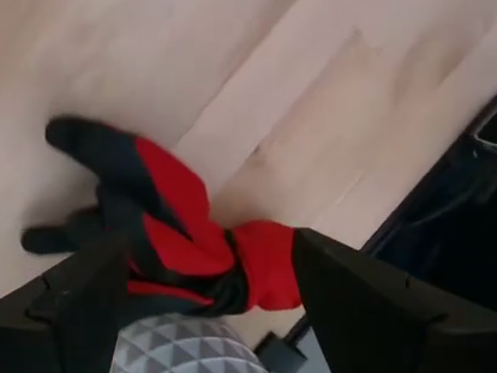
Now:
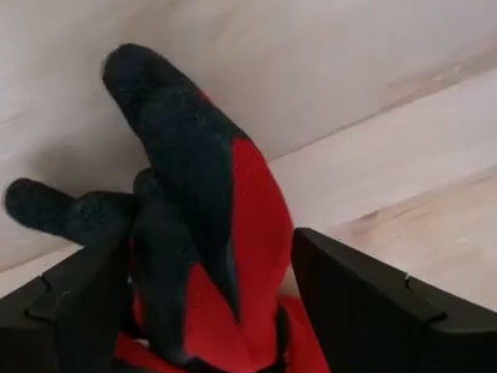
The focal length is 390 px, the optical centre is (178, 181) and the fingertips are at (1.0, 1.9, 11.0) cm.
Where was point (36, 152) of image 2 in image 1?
[28, 208]
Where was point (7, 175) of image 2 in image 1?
[17, 231]
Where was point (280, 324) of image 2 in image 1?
[229, 239]
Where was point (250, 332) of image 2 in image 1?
[205, 245]
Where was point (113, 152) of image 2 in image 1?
[74, 182]
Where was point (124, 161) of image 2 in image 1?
[84, 185]
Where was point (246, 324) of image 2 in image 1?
[199, 240]
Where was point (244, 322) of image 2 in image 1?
[196, 239]
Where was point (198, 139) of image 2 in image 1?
[118, 153]
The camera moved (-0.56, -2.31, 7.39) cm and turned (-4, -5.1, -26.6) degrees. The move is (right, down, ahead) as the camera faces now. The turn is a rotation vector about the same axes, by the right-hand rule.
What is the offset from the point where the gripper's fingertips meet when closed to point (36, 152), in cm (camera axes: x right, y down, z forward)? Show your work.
Same point in image 1: (28, 208)
Lens distortion: small
With the camera's turn undone = (28, 208) rotated by (4, 5.1, 26.6) degrees = (75, 121)
Parallax in x = 75 - 36 = 39 px
Pixels from centre = 75 - 178 = -103 px
Depth = (focal length * move right - pixels from centre * move ahead) / parallax = (390 * (-0.56) - (-103) * 7.39) / 39 = (-218.4 - (-761.17)) / 39 = 542.77 / 39 = 13.9 cm
Right of the camera = (x - centre x) * depth / focal length = (36 - 178) * 13.9 / 390 = -5.1 cm
Down from the camera = (y - centre y) * depth / focal length = (152 - 181) * 13.9 / 390 = -1.0 cm
Offset = (right, down, depth) - fingertips = (-5.1, -1.0, 13.9) - (1.0, 1.9, 11.0) = (-6.1, -2.9, 2.9) cm
Between the fingers? no
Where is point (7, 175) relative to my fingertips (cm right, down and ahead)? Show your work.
Same point in image 1: (17, 231)
Lens distortion: small
With the camera's turn undone = (17, 231) rotated by (4, 5.1, 26.6) degrees = (56, 136)
Parallax in x = 56 - 7 = 49 px
Pixels from centre = 56 - 178 = -122 px
Depth = (focal length * move right - pixels from centre * move ahead) / parallax = (390 * (-0.56) - (-122) * 7.39) / 49 = (-218.4 - (-901.58)) / 49 = 683.18 / 49 = 13.9 cm
Right of the camera = (x - centre x) * depth / focal length = (7 - 178) * 13.9 / 390 = -6.1 cm
Down from the camera = (y - centre y) * depth / focal length = (175 - 181) * 13.9 / 390 = -0.2 cm
Offset = (right, down, depth) - fingertips = (-6.1, -0.2, 13.9) - (1.0, 1.9, 11.0) = (-7.1, -2.1, 2.9) cm
Between the fingers? no
